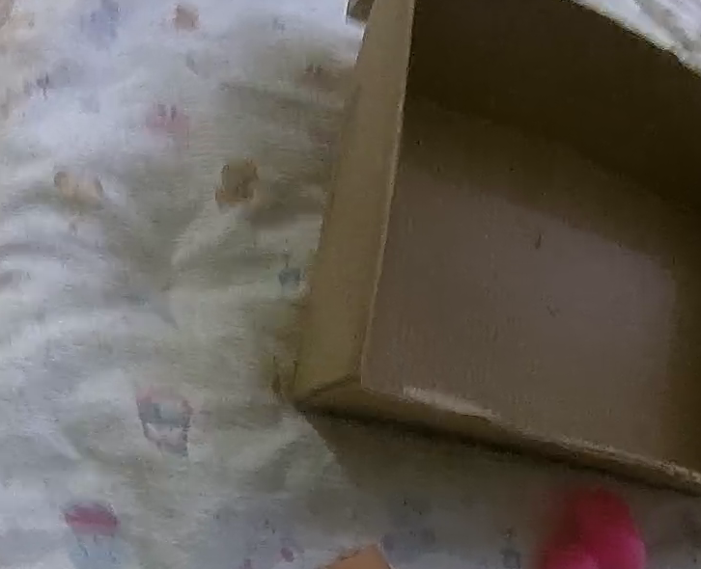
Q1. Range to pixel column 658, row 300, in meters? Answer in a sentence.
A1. Pixel column 658, row 300 is at a depth of 0.321m.

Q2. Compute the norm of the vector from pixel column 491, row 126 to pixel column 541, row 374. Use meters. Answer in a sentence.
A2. The actual distance between pixel column 491, row 126 and pixel column 541, row 374 is close to 0.136m.

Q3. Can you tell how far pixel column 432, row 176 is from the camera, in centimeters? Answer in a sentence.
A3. Looking through the camera, pixel column 432, row 176 is about 29.8cm away.

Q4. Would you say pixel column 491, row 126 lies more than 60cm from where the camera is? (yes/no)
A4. no

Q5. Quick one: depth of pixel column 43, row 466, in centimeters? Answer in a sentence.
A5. Pixel column 43, row 466 has a depth from the camera of 18.7cm.

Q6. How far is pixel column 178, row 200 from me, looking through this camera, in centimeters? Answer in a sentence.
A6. From where the picture was taken, pixel column 178, row 200 is about 27.8cm away.

